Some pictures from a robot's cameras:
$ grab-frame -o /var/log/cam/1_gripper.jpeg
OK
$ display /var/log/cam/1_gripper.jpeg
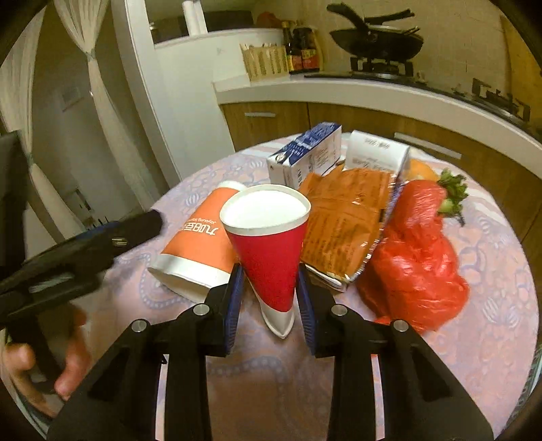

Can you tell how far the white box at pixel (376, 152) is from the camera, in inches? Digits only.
5.7

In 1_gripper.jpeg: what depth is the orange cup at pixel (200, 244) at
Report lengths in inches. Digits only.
6.3

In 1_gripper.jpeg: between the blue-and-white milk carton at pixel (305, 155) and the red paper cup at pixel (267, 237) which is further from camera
blue-and-white milk carton

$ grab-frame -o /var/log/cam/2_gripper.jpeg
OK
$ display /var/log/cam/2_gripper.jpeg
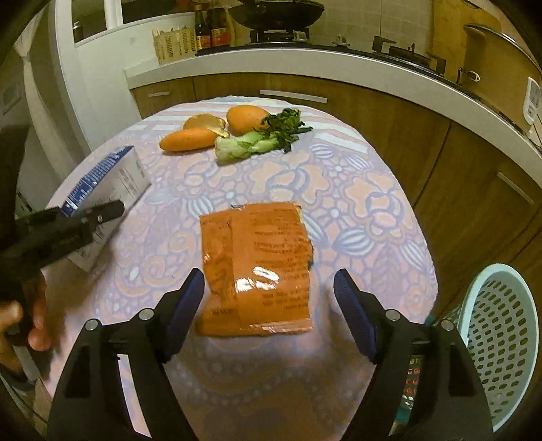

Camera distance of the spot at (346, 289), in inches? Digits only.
3.8

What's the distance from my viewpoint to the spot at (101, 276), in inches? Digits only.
5.6

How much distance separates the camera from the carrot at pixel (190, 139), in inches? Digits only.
9.2

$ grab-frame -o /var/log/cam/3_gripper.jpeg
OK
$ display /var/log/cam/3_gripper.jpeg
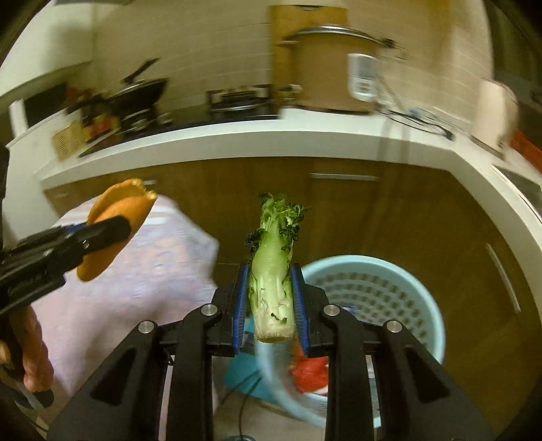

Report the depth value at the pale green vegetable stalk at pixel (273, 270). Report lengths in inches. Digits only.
4.3

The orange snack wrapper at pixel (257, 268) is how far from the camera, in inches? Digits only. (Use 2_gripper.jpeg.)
4.8

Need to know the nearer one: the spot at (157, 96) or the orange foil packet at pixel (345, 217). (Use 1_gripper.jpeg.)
orange foil packet at pixel (345, 217)

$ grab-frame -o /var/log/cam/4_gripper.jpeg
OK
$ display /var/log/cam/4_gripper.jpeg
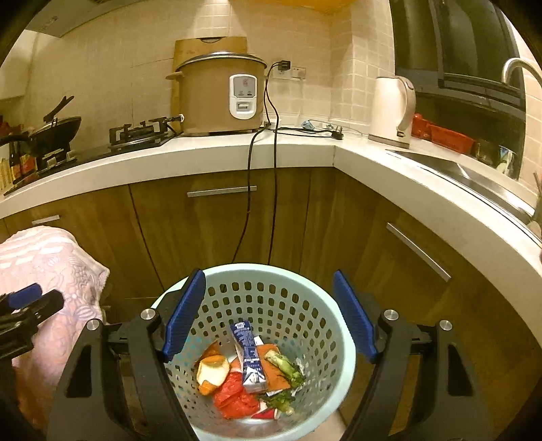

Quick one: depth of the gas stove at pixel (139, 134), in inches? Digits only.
20.4

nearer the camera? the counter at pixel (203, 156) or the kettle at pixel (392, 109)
counter

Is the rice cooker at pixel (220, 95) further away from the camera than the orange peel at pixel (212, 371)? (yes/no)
yes

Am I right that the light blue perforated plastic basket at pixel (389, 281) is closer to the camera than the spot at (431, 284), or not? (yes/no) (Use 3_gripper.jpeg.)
yes

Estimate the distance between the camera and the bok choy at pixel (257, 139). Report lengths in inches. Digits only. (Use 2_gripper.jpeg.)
9.0

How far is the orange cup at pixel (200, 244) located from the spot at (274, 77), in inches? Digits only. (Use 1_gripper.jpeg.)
32.0

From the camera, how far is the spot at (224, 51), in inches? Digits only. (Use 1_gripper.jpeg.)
23.0

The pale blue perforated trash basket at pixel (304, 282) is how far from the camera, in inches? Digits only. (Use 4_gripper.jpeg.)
11.7

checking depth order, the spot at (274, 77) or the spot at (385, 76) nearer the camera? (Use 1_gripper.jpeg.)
spot at (385, 76)

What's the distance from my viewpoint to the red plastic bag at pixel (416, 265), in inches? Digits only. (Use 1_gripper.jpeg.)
4.2

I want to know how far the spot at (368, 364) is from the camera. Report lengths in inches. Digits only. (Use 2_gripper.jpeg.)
3.9

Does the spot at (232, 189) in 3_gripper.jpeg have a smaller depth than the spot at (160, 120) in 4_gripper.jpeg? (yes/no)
yes

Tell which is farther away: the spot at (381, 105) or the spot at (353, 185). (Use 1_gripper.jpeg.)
spot at (381, 105)

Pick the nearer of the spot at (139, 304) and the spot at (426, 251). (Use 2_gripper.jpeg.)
spot at (139, 304)

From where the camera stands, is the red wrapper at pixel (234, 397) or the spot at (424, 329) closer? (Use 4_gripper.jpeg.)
spot at (424, 329)

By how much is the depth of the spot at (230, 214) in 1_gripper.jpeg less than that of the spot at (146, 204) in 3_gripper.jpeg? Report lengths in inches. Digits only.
1.0

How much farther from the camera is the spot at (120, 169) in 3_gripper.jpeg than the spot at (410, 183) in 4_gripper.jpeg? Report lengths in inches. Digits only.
6.9

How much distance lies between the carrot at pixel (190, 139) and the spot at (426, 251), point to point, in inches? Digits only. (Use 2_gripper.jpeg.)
11.4

